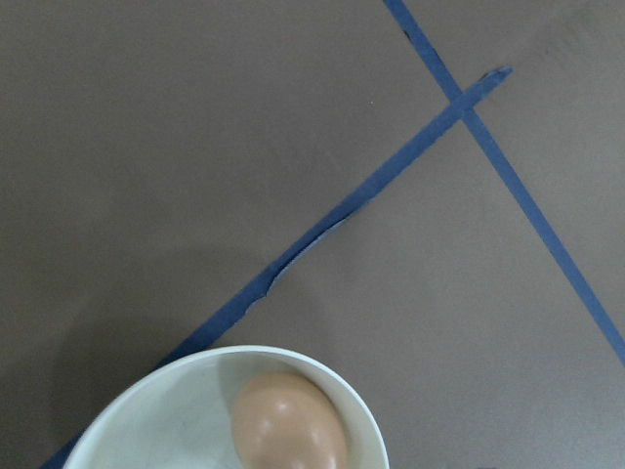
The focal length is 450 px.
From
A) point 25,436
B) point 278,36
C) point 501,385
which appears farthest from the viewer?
point 501,385

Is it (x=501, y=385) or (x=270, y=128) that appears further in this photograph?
(x=501, y=385)

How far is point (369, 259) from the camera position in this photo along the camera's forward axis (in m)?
0.228

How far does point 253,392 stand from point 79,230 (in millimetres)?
97

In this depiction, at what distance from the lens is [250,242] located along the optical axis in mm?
209

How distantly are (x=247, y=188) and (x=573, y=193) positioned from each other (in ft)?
0.649

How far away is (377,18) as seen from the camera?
0.230 metres

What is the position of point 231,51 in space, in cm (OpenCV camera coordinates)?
(-3.7, -8.5, 20.7)

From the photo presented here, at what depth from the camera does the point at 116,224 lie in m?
0.191

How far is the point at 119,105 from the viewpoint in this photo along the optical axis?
191 mm

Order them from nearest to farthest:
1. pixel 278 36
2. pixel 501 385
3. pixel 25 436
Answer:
pixel 25 436 → pixel 278 36 → pixel 501 385

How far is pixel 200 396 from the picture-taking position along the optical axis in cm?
19.3

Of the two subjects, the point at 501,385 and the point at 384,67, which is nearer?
the point at 384,67

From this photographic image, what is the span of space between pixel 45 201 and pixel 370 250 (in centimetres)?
14.6

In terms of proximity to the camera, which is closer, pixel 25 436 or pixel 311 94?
pixel 25 436

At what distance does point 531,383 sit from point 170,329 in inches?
8.01

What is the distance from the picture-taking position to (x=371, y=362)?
22.8cm

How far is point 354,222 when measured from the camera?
22.6 cm

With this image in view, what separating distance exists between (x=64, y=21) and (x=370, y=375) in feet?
0.686

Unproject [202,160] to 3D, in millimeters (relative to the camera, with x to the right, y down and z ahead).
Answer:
(-49, -34, 202)

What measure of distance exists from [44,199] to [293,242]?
0.106 m

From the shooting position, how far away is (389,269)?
0.760ft

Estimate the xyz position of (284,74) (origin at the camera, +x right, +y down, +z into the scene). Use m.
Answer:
(-0.013, -0.077, 0.215)
